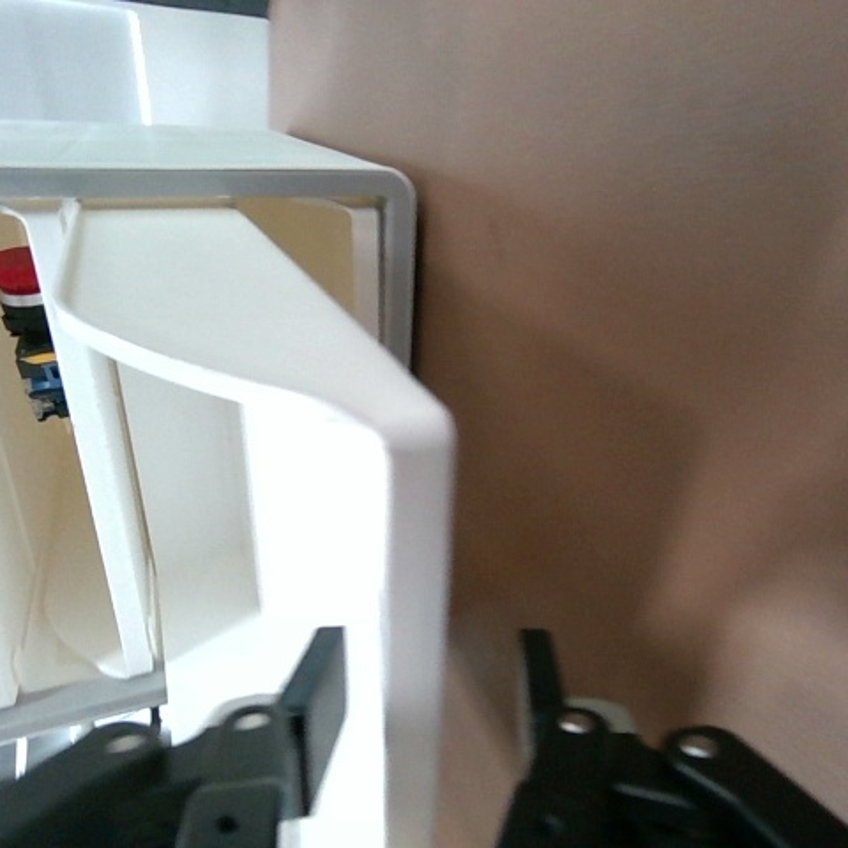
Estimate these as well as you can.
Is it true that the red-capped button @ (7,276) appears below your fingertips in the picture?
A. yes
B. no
B. no
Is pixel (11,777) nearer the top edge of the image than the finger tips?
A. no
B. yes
A. no
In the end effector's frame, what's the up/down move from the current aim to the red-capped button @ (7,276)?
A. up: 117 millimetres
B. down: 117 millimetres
A. up: 117 millimetres
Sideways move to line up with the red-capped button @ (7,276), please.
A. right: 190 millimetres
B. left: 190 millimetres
B. left: 190 millimetres
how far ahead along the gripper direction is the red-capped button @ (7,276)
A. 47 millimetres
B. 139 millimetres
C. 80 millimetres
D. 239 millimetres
B. 139 millimetres
